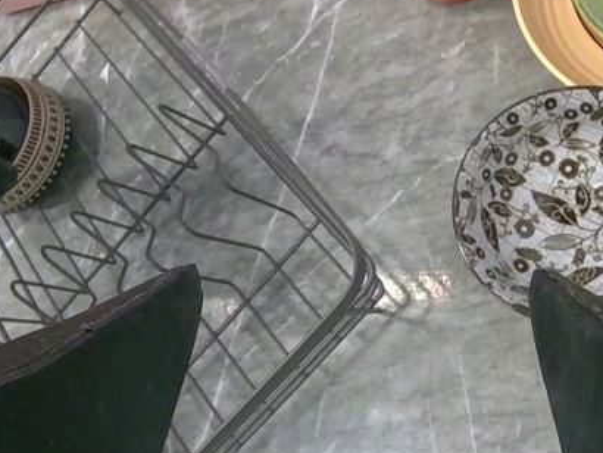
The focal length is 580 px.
If the leaf-patterned bowl seen at (584,184) were shoved to the left across the picture, would it head toward the middle or the edge?
(A) the middle
(B) the edge
(A) the middle

After a horizontal flip of this frame, like a selfie preview, where would the leaf-patterned bowl seen at (584,184) appear: left or right?
(A) right
(B) left
(B) left

